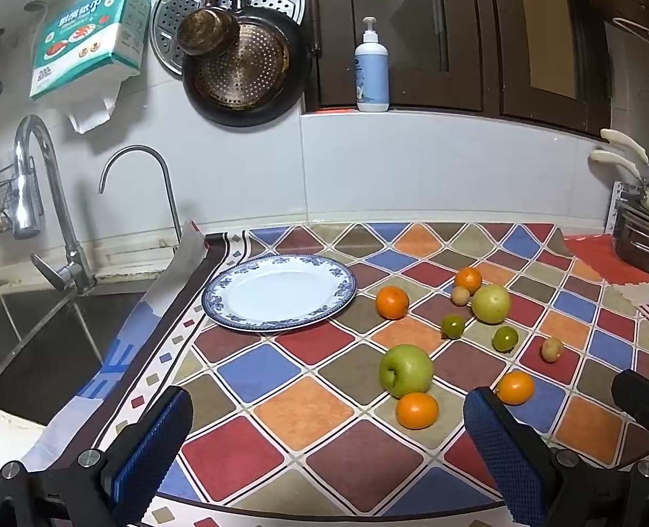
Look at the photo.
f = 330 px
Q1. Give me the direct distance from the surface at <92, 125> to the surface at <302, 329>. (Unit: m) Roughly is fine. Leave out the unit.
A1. 0.55

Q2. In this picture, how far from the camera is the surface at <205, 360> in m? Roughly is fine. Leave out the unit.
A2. 0.34

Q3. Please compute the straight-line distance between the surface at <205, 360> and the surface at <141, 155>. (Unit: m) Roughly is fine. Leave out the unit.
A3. 0.46

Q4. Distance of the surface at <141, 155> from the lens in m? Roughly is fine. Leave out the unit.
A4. 0.56

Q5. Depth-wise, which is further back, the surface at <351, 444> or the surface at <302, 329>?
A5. surface at <302, 329>

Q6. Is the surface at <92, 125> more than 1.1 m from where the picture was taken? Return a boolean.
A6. False

